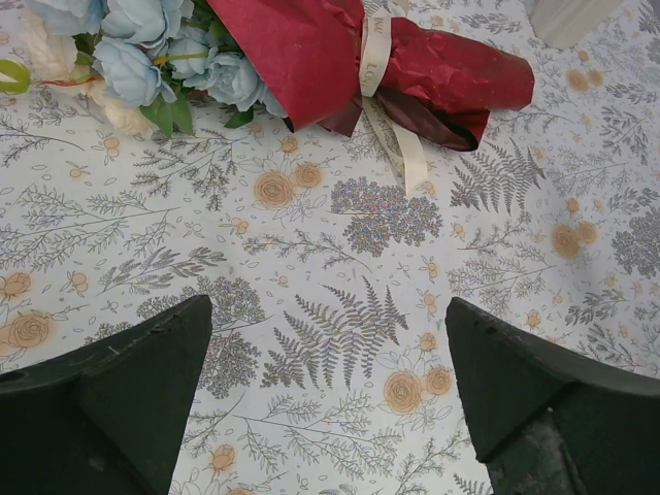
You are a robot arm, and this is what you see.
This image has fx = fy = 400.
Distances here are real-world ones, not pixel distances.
How far off is the point at [546, 333] from the point at [430, 119]? No need to be exact. 11 inches
Find the depth of the point at [292, 310]. No need to be exact. 15 inches
What's nearer the camera in this picture, the point at [410, 281] or the point at [488, 168]? The point at [410, 281]
Camera-wise, the point at [53, 193] or the point at [566, 86], which is closer? The point at [53, 193]
In this photo, does the point at [546, 333] lie less than 10 inches from the point the shot was taken from? (yes/no) No
distance from camera to the point at [430, 119]? No need to be exact. 17 inches
What's the straight distance from the point at [292, 310] over to the point at [566, 86]? No need to be exact. 20 inches
